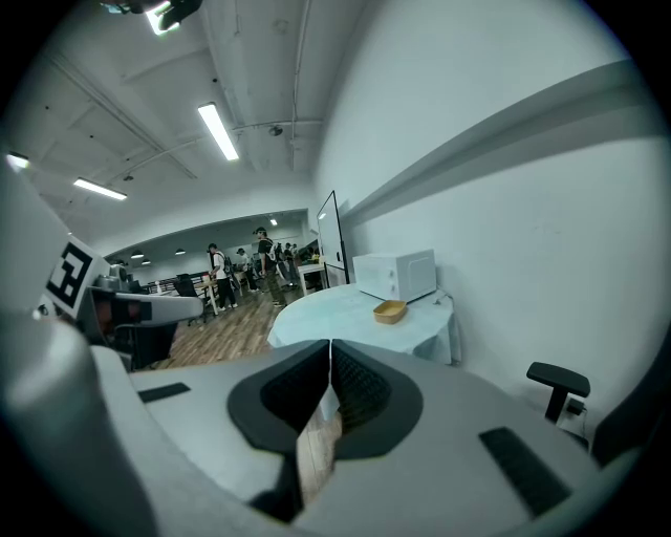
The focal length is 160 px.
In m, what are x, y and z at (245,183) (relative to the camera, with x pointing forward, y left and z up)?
(3.052, 2.011, 1.868)

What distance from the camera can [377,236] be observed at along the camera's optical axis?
1525 millimetres

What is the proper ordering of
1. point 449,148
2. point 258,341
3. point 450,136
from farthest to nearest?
point 258,341 → point 449,148 → point 450,136

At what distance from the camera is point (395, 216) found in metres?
1.189

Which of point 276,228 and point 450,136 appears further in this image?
point 276,228

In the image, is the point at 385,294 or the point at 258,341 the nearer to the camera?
the point at 385,294

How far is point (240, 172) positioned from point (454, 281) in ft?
13.872

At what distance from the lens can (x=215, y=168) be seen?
2755 mm

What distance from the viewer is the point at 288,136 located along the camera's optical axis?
2214mm

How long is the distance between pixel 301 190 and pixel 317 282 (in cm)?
221.8

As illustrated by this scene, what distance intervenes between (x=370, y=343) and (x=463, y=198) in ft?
2.620

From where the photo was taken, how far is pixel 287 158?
2960 millimetres

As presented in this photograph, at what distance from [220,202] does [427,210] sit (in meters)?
3.875

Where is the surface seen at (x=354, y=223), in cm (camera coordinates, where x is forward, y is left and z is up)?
(200.1, -25.2, 54.6)

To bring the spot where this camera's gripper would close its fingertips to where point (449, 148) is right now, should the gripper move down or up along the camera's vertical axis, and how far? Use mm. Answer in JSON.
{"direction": "up", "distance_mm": 594}

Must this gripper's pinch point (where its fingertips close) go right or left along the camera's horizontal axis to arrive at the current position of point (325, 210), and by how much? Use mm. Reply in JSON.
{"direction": "left", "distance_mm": 128}

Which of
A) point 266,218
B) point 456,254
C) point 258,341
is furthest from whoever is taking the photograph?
point 266,218

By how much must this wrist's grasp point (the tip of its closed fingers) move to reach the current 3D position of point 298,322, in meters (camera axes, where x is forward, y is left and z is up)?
(0.670, 0.183, -0.237)

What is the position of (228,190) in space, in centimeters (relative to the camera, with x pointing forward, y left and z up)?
(295.3, 239.8, 169.4)

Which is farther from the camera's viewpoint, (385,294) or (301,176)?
(301,176)

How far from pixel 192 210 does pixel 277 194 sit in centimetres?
202.9

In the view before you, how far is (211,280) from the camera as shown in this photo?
3.206 metres

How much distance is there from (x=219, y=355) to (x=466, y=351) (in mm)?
2496

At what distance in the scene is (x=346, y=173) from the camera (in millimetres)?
1559

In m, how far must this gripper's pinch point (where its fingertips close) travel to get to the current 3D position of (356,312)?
0.721

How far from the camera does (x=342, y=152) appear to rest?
1533 millimetres

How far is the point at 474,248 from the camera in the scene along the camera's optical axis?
627 mm
